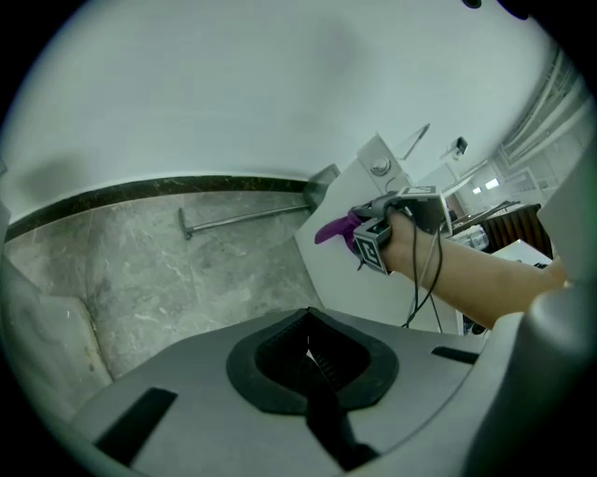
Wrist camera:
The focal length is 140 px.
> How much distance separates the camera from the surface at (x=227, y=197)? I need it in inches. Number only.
20.8
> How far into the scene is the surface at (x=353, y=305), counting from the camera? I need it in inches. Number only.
18.1
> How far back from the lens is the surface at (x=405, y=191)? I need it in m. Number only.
0.193
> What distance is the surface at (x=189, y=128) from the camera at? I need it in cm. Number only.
25.7
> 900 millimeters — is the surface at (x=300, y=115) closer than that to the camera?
yes
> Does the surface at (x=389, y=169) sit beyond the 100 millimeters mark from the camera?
yes
